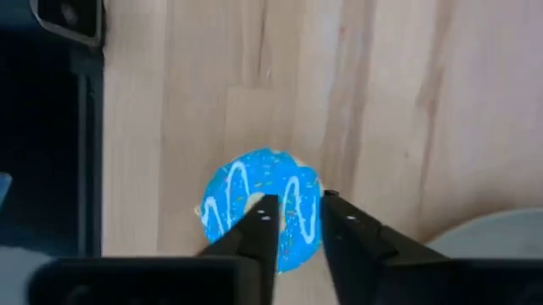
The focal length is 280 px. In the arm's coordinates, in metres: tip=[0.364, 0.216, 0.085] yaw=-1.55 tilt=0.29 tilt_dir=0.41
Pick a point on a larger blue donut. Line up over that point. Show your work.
Larger blue donut: at (268, 173)
Going straight down, the gripper lands at: (301, 174)
Error right in the image ≈ -0.020 m
Error up in the image ≈ 0.001 m
Image right, in the arm's axes = (cos(yaw), sin(yaw)) = (cos(-1.55), sin(-1.55)) = (0.021, -1.000)
Image up, in the arm's axes = (-sin(yaw), cos(yaw)) = (1.000, 0.021)
Move = error right × image right + error up × image up = -0.020 × (0.021, -1.000) + 0.001 × (1.000, 0.021) = (0.001, 0.020) m
Goal = tip + move = (0.364, 0.216) + (0.001, 0.020) = (0.365, 0.236) m
Length of the move = √(0.001² + 0.020²) = 0.02002 m
Lined up before moving (within 0.02 m)? 0.02002 ≥ 0.02, so no
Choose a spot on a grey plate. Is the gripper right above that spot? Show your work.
Grey plate: at (502, 235)
Going straight down, the gripper lands at: (301, 174)
Error right in the image ≈ 0.134 m
Error up in the image ≈ -0.043 m
Image right, in the arm's axes = (cos(yaw), sin(yaw)) = (cos(-1.55), sin(-1.55)) = (0.021, -1.000)
Image up, in the arm's axes = (-sin(yaw), cos(yaw)) = (1.000, 0.021)
Move = error right × image right + error up × image up = 0.134 × (0.021, -1.000) + (-0.043) × (1.000, 0.021) = (-0.040, -0.135) m
Goal = tip + move = (0.364, 0.216) + (-0.040, -0.135) = (0.324, 0.081) m
Length of the move = √((-0.040)² + (-0.135)²) = 0.141 m
Lined up (within 0.02 m)? 0.141 ≥ 0.02, so no
